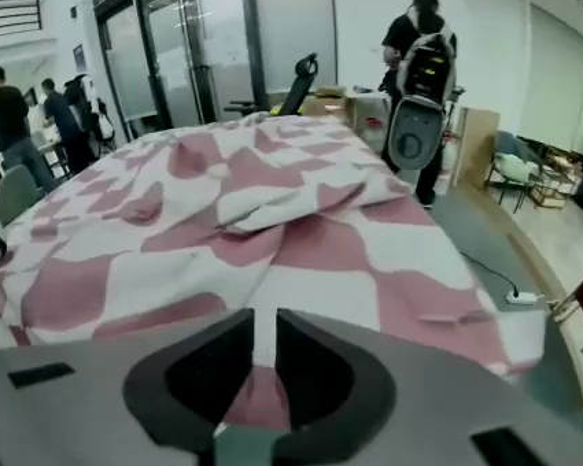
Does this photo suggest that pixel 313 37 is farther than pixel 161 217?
Yes

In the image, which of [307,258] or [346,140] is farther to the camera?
[346,140]

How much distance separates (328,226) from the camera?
8.08 inches

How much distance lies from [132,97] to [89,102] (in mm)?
711

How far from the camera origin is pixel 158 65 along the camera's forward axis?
6.658ft

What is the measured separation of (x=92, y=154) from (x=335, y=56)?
3913mm

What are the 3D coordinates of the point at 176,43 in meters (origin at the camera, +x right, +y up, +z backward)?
(-1.493, 2.527, -1.827)

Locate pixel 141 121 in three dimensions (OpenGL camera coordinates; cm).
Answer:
(-254.5, 188.8, -268.8)

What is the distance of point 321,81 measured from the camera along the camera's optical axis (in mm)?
2146

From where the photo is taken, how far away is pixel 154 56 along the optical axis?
1.942m

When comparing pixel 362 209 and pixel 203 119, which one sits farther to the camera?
pixel 203 119

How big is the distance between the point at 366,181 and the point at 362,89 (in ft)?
6.908

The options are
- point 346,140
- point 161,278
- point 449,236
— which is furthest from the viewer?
point 449,236

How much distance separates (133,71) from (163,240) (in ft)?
12.590

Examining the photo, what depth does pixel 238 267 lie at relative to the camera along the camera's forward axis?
0.530 ft

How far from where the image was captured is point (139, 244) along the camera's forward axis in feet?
0.621

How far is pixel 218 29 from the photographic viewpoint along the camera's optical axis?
5.772 feet

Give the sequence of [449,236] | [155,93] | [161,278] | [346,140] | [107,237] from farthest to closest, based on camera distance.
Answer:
[155,93]
[449,236]
[346,140]
[107,237]
[161,278]

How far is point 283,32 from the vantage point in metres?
1.788

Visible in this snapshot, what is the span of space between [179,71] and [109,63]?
1.495m

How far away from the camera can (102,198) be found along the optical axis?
0.854 feet

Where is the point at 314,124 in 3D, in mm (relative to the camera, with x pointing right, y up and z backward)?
(67, 290, -509)

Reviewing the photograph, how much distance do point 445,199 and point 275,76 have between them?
2.347 metres
